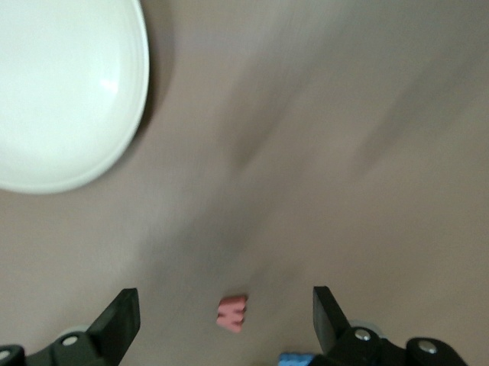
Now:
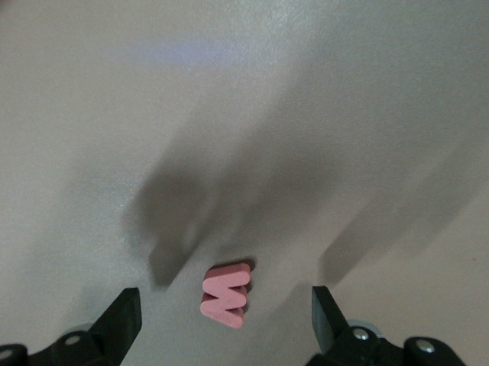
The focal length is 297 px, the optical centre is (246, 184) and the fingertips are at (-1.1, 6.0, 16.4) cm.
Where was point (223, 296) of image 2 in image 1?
[230, 315]
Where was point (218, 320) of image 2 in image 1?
[226, 329]
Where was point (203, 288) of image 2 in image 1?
[218, 311]
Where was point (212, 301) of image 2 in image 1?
[223, 318]
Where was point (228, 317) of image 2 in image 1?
[232, 327]
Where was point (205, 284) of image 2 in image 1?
[220, 308]
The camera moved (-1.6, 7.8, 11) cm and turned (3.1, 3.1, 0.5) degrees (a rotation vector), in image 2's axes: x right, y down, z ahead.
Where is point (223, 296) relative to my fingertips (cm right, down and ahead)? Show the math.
Match in image 1: (230, 315)
Lens distortion: small
With the camera's turn undone = (230, 315) rotated by (-3.1, -3.1, -0.5) degrees = (214, 336)
Disparity in y = 336 - 296 = 40 px
Pixels from centre = 336 - 184 = 152 px
Depth = (focal length * move down - pixels from centre * move ahead) / disparity = (297 * 7.8 - 152 * 11) / 40 = (2316.6 - 1672) / 40 = 644.6 / 40 = 16.1 cm
Right of the camera = (x - centre x) * depth / focal length = (223 - 246) * 16.1 / 297 = -1.2 cm
Down from the camera = (y - centre y) * depth / focal length = (296 - 184) * 16.1 / 297 = 6.1 cm
Offset = (right, down, depth) - fingertips = (-1.2, 6.1, 16.1) - (-1.1, 6.0, 16.4) = (-0.1, 0.1, -0.3) cm
If I closed now, would that point be between the fingertips? yes
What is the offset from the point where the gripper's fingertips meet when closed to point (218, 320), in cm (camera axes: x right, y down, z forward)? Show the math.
Match in image 1: (226, 329)
Lens distortion: small, but the parallax is too slight for a reliable depth
Depth ≈ 15.8 cm
Right of the camera = (x - centre x) * depth / focal length = (218 - 246) * 15.8 / 297 = -1.5 cm
Down from the camera = (y - centre y) * depth / focal length = (320 - 184) * 15.8 / 297 = 7.2 cm
Offset = (right, down, depth) - fingertips = (-1.5, 7.2, 15.8) - (-1.1, 6.0, 16.4) = (-0.4, 1.2, -0.6) cm
If I closed now, would that point be between the fingertips? maybe
